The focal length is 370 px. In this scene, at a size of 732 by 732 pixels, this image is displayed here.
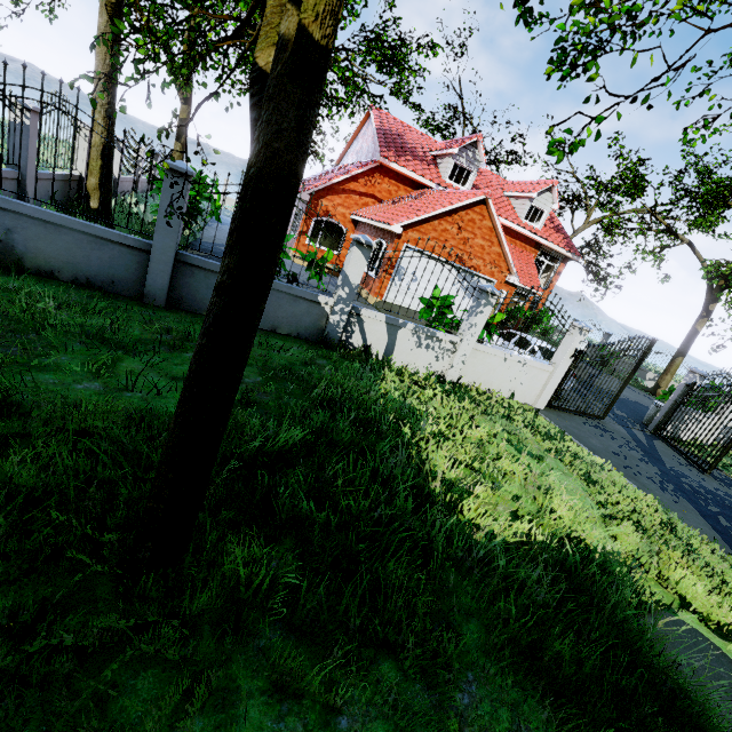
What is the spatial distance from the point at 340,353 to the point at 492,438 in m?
3.40

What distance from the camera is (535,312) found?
25.3 m

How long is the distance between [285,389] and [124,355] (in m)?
1.99

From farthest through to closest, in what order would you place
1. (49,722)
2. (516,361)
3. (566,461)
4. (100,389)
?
1. (516,361)
2. (566,461)
3. (100,389)
4. (49,722)

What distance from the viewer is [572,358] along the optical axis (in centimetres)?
1007

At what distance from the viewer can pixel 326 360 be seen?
6.88 meters

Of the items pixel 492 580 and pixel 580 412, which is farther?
pixel 580 412

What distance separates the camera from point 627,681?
8.65 ft

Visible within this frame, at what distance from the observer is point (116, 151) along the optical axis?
515 inches

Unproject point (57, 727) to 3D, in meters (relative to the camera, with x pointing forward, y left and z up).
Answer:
(1.59, 1.34, -1.57)

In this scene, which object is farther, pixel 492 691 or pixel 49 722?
pixel 492 691

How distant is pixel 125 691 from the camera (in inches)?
70.1

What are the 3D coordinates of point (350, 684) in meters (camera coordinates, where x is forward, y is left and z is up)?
(2.12, 0.09, -1.85)

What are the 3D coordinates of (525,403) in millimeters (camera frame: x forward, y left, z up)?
(10414, -4540, -1058)

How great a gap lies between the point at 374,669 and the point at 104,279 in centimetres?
683

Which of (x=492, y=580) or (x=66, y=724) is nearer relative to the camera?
(x=66, y=724)

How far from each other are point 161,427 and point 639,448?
1219 centimetres

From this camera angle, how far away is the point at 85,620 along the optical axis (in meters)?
1.96

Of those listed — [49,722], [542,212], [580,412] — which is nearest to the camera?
[49,722]

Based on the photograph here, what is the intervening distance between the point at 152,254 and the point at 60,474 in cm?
458

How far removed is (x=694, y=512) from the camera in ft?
24.7

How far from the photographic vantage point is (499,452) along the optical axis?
596cm

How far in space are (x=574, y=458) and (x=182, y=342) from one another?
7668 mm
